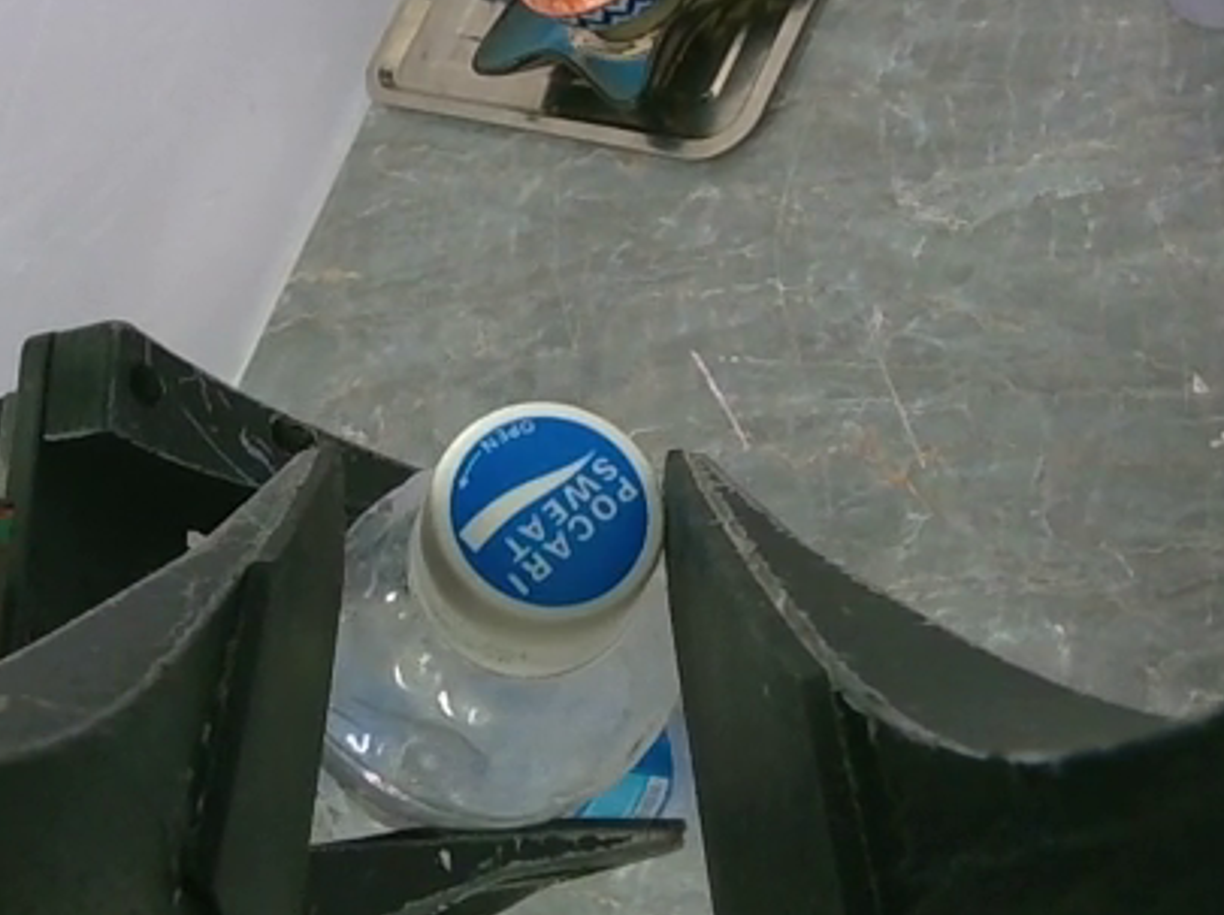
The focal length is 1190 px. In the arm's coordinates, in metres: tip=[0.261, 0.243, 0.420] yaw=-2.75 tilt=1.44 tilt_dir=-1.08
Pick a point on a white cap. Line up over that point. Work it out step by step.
White cap: at (536, 548)
Where the gripper would land: (505, 475)
Error right in the picture ≈ 0.003 m
Error up in the picture ≈ -0.010 m
Picture right, in the arm's axes = (cos(yaw), sin(yaw)) = (cos(-2.75), sin(-2.75)) = (-0.924, -0.382)
Picture up, in the arm's axes = (-sin(yaw), cos(yaw)) = (0.382, -0.924)
Move = error right · picture right + error up · picture up = 0.003 · (-0.924, -0.382) + (-0.010) · (0.382, -0.924) = (-0.007, 0.008) m
Target = tip + move = (0.261, 0.243) + (-0.007, 0.008) = (0.254, 0.251) m
Distance to move = √((-0.007)² + 0.008²) = 0.011 m
Lined up before moving (within 0.02 m)? 0.011 < 0.02, so yes
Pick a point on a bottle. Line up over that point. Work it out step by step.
Bottle: at (503, 668)
Where the gripper would land: (505, 475)
Error right in the picture ≈ -0.009 m
Error up in the picture ≈ -0.020 m
Picture right, in the arm's axes = (cos(yaw), sin(yaw)) = (cos(-2.75), sin(-2.75)) = (-0.924, -0.382)
Picture up, in the arm's axes = (-sin(yaw), cos(yaw)) = (0.382, -0.924)
Move = error right · picture right + error up · picture up = -0.009 · (-0.924, -0.382) + (-0.020) · (0.382, -0.924) = (0.001, 0.022) m
Target = tip + move = (0.261, 0.243) + (0.001, 0.022) = (0.262, 0.265) m
Distance to move = √(0.001² + 0.022²) = 0.022 m
Lined up before moving (within 0.02 m)? 0.022 ≥ 0.02, so no
